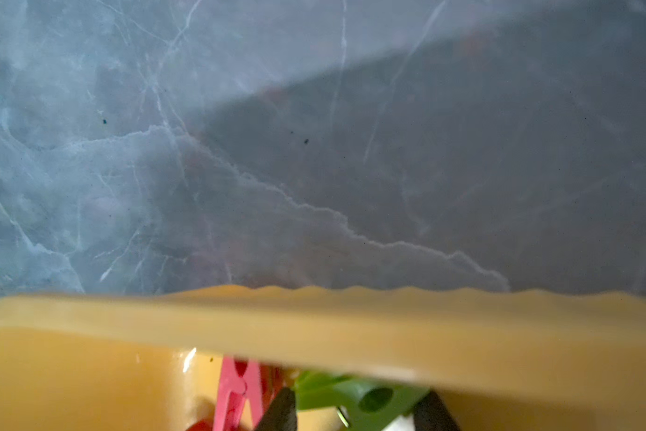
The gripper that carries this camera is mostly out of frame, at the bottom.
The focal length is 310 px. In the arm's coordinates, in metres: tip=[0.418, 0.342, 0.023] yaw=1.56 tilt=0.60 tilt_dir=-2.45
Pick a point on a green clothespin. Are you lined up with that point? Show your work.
Green clothespin: pixel (374, 402)
Going straight down, the gripper lands at: (345, 404)
Gap right in the image: about 0.010 m
Gap up in the image: about 0.003 m
Image right, in the arm's axes = (cos(yaw), sin(yaw)) = (cos(1.56), sin(1.56)) = (0.011, 1.000)
Image up, in the arm's axes = (-sin(yaw), cos(yaw)) = (-1.000, 0.011)
Move = gap right * image right + gap up * image up = 0.010 * (0.011, 1.000) + 0.003 * (-1.000, 0.011) = (-0.003, 0.010) m
New position = tip + move = (0.418, 0.342) + (-0.003, 0.010) = (0.415, 0.352) m
Distance to move = sqrt((-0.003)^2 + 0.010^2) = 0.010 m
Lined up (within 0.02 m)? 0.010 < 0.02, so yes
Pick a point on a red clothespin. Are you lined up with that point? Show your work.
Red clothespin: pixel (250, 381)
Going straight down, the gripper lands at: (345, 404)
Gap right in the image: about -0.034 m
Gap up in the image: about 0.001 m
Image right, in the arm's axes = (cos(yaw), sin(yaw)) = (cos(1.56), sin(1.56)) = (0.011, 1.000)
Image up, in the arm's axes = (-sin(yaw), cos(yaw)) = (-1.000, 0.011)
Move = gap right * image right + gap up * image up = -0.034 * (0.011, 1.000) + 0.001 * (-1.000, 0.011) = (-0.001, -0.034) m
New position = tip + move = (0.418, 0.342) + (-0.001, -0.034) = (0.417, 0.308) m
Distance to move = sqrt((-0.001)^2 + (-0.034)^2) = 0.034 m
Lined up (within 0.02 m)? 0.034 >= 0.02, so no
